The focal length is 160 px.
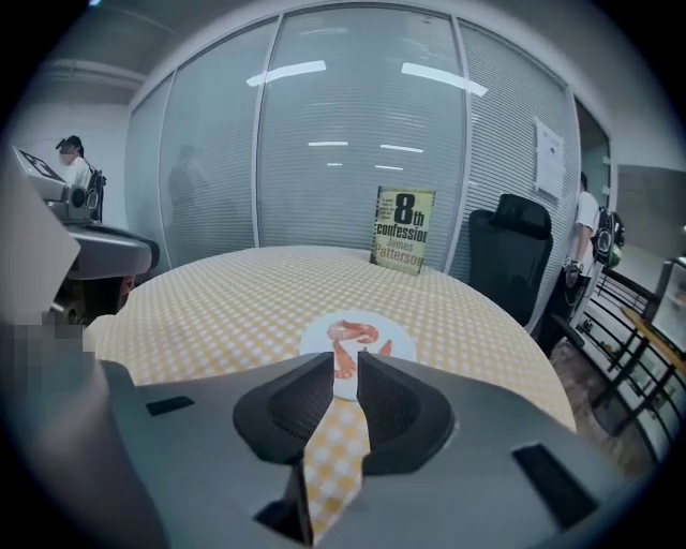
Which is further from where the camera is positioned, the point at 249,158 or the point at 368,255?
the point at 249,158

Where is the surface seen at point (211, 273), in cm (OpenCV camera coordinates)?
(-38.5, 0.3, 39.5)

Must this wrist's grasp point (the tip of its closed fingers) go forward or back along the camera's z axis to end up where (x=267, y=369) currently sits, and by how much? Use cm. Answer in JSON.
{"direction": "back", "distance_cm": 3.7}

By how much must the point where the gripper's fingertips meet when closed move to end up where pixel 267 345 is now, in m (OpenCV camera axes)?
(-0.098, 0.047, 0.093)

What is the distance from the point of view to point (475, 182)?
61.9 cm

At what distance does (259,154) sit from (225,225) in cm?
47.9

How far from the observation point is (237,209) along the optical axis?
2.708 ft

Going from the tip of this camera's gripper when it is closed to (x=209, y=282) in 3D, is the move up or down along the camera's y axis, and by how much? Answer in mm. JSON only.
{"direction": "up", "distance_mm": 28}

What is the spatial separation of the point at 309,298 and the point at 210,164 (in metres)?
1.136

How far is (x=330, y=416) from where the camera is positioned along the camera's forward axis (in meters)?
0.125

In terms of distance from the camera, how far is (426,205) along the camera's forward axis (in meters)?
0.394

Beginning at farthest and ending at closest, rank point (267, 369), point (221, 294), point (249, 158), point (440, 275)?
point (249, 158) → point (440, 275) → point (221, 294) → point (267, 369)

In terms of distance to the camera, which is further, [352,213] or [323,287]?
[352,213]

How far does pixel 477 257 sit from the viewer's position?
2.154ft

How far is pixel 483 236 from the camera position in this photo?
63.0cm

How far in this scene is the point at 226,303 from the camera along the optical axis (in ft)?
0.904

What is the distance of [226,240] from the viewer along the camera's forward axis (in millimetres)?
908

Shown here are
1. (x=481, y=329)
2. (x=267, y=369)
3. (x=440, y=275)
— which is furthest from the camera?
(x=440, y=275)

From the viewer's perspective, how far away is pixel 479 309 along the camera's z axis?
30.7cm

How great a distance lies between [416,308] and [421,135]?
2.620 ft

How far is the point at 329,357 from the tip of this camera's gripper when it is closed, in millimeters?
8

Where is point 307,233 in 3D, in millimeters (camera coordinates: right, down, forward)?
(-197, -211, 839)

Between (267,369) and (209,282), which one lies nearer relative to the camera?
(267,369)

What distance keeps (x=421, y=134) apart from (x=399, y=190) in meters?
0.483

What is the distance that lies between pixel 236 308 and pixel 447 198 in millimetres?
928

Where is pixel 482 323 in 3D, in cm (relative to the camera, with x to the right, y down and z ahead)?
(27.9, 10.2, 26.0)

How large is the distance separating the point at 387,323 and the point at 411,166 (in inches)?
29.44
